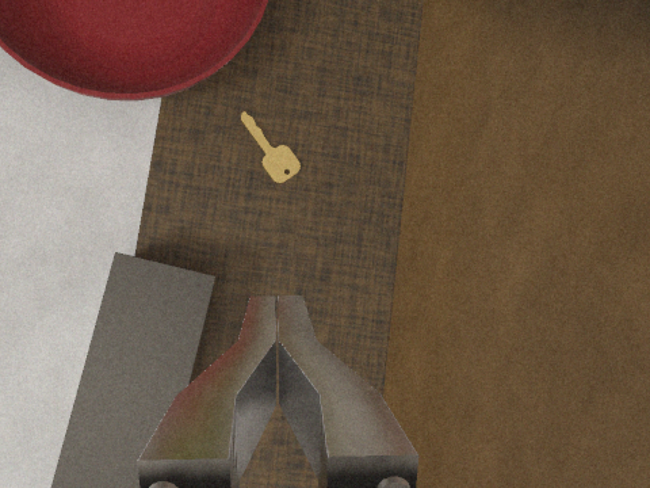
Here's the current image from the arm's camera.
<question>Is the separation between the key seen at (x=272, y=156) and the camera under 60 centimetres?</question>
<answer>Yep</answer>
<question>The block seen at (x=132, y=369) — depth?</question>
<answer>34.1 centimetres</answer>
<question>How far into the scene is the point at (x=354, y=136), counting from the camera?</question>
<answer>44.5 centimetres</answer>
<question>Compute the depth of the point at (x=517, y=118) in camera coordinates.</question>
<answer>60.7 centimetres</answer>
